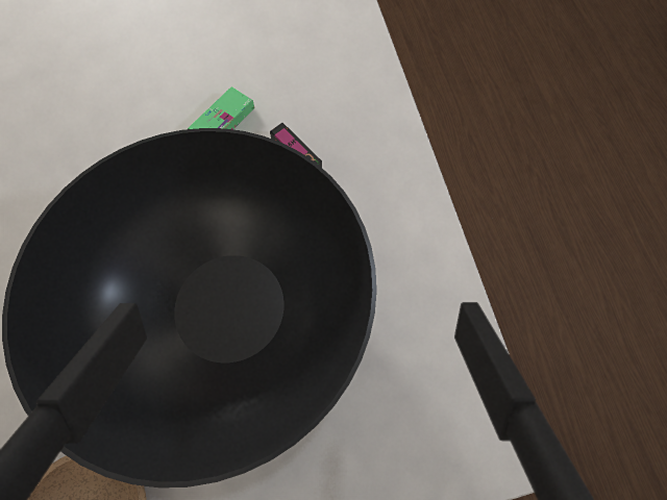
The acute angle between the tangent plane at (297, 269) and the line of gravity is 59 deg.
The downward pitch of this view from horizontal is 71 deg.
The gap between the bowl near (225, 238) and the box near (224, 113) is 78mm.
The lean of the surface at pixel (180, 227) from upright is 51 deg.
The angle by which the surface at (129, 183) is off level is 77 deg.
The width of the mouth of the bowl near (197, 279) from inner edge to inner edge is 253mm.
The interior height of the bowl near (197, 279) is 109mm.
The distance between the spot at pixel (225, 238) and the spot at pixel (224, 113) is 155mm.
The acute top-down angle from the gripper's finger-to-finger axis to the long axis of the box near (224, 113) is 54 deg.
